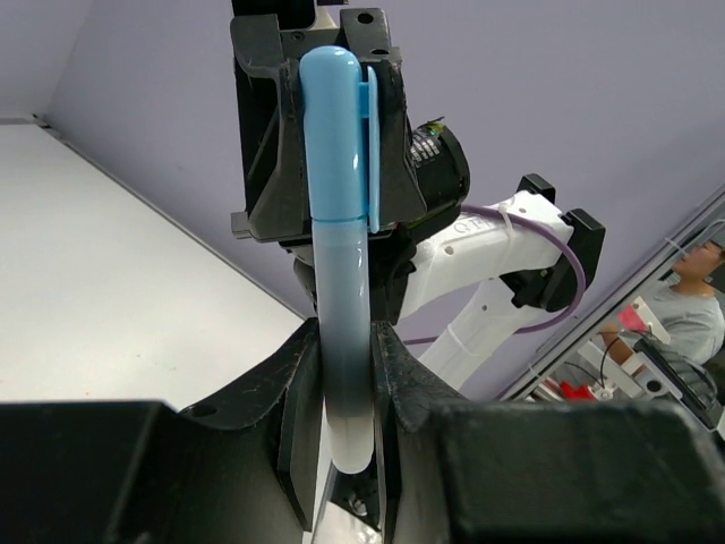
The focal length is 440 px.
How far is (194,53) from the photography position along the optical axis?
29.53 inches

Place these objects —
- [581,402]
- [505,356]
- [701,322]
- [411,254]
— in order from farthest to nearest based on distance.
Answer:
1. [701,322]
2. [505,356]
3. [411,254]
4. [581,402]

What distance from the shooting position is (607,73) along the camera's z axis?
0.686 m

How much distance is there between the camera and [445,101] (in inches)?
28.63

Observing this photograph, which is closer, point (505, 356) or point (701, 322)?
point (505, 356)

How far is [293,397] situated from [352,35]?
0.168 metres

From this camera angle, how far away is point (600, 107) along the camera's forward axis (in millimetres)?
704

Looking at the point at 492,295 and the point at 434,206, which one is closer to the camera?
the point at 434,206

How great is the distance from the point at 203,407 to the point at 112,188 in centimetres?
81.5

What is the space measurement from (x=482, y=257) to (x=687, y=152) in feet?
1.901

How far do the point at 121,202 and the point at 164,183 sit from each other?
108 mm

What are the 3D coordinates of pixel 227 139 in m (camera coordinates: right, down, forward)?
(-0.250, -0.249, 0.794)

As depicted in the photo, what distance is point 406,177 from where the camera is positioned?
14.3cm

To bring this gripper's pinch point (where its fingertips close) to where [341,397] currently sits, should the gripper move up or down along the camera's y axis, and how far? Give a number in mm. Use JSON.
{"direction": "down", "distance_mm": 19}

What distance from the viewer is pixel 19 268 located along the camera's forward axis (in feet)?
1.680

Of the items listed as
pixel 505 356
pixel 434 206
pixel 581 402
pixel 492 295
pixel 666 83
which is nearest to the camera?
pixel 581 402

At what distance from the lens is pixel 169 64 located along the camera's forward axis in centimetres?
76.0

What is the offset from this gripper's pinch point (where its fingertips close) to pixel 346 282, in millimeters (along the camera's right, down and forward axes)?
(1, -15, -32)

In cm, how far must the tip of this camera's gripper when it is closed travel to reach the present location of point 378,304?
15.6

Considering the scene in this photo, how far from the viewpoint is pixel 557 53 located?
68.5cm

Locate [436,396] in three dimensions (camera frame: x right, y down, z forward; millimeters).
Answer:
(13, 21, 80)

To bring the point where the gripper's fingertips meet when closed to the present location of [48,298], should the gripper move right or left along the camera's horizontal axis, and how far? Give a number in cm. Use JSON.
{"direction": "left", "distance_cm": 36.1}

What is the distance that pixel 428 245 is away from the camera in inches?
13.61

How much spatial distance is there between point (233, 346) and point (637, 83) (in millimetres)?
741

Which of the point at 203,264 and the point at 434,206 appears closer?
the point at 434,206

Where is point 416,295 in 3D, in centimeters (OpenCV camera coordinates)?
(3.8, 1.3, 33.9)

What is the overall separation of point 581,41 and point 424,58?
0.241m
